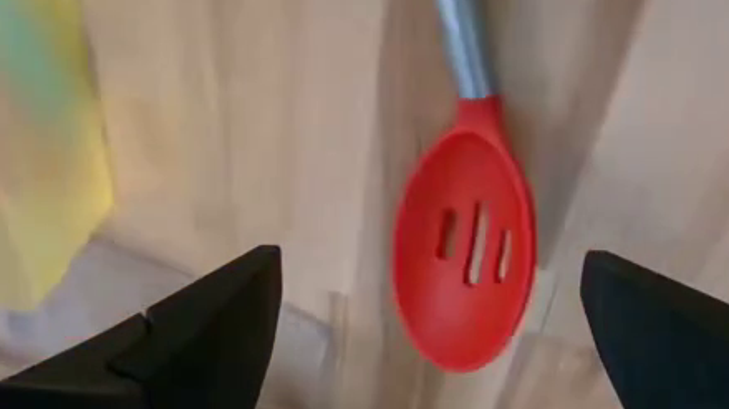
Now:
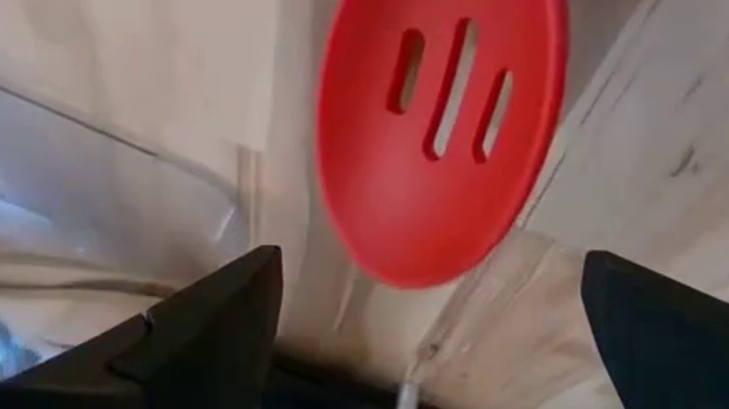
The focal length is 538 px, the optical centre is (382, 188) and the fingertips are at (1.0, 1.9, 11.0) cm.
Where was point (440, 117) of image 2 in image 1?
[471, 261]
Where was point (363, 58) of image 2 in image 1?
[420, 228]
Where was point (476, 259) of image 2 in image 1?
[503, 342]
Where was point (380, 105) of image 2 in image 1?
[432, 254]
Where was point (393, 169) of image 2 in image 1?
[443, 292]
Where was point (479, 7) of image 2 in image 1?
[485, 193]
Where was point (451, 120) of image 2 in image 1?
[478, 262]
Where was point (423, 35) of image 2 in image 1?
[455, 211]
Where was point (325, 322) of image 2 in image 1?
out of view
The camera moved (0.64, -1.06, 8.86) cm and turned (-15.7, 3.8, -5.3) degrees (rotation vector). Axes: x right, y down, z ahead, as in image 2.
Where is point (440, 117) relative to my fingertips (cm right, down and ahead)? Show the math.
Match in image 1: (471, 261)
Lens distortion: small
Without the rotation = (471, 261) rotated by (15.7, -3.8, 5.3) degrees = (434, 119)
Disparity in x = 434 - 440 = -6 px, too small to triangulate
Depth: about 13.9 cm
Right of the camera = (x - centre x) * depth / focal length = (440 - 382) * 13.9 / 538 = 1.5 cm
Down from the camera = (y - centre y) * depth / focal length = (117 - 188) * 13.9 / 538 = -1.8 cm
Offset = (right, down, depth) - fingertips = (1.5, -1.8, 13.9) - (1.0, 1.9, 11.0) = (0.5, -3.7, 2.9) cm
Between the fingers? no
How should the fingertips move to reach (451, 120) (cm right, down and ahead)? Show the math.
Match in image 1: (478, 262)
Lens distortion: small, but there's too little parallax to triangulate reliably
Depth: about 14.2 cm
Right of the camera = (x - centre x) * depth / focal length = (451 - 382) * 14.2 / 538 = 1.8 cm
Down from the camera = (y - centre y) * depth / focal length = (120 - 188) * 14.2 / 538 = -1.8 cm
Offset = (right, down, depth) - fingertips = (1.8, -1.8, 14.2) - (1.0, 1.9, 11.0) = (0.8, -3.7, 3.2) cm
Between the fingers? no
